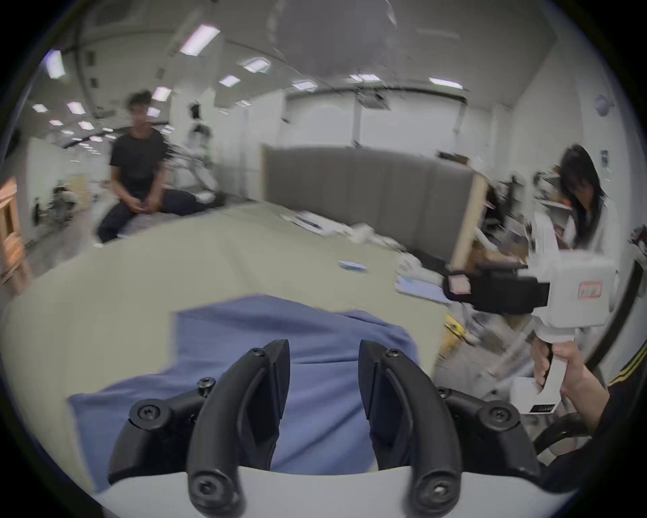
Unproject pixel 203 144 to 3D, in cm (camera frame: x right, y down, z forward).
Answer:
(-145.1, -140.2, 174.1)

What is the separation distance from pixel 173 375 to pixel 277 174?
106.9 centimetres

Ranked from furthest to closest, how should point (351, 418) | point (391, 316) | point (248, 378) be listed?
point (391, 316), point (351, 418), point (248, 378)

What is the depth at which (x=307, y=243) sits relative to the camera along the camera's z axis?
2.063 feet

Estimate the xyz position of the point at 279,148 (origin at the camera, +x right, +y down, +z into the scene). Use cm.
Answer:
(-24.6, -62.4, 94.3)

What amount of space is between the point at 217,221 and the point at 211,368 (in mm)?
722

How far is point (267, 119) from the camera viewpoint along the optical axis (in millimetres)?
2292

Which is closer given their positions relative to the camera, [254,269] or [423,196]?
[254,269]

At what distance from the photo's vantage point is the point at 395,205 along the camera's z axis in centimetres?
68.4

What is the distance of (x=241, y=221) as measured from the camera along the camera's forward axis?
77.2 centimetres

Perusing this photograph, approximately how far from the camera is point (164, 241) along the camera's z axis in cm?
54.4

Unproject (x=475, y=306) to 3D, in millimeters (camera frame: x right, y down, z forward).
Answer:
(177, 53, 172)

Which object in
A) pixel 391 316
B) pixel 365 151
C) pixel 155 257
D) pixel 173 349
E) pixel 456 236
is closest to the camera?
pixel 173 349

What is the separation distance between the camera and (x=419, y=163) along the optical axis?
0.574 meters

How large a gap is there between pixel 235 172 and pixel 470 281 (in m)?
3.944

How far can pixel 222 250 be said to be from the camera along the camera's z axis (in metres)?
0.531

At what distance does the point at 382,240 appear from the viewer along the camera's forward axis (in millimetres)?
716

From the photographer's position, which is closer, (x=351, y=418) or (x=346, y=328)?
(x=351, y=418)

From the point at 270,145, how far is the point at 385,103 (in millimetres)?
5383

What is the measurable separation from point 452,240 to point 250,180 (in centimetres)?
325.0

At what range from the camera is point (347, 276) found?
18.89 inches

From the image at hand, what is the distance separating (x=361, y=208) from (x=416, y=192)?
0.793 ft

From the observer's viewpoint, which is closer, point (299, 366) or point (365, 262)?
point (299, 366)
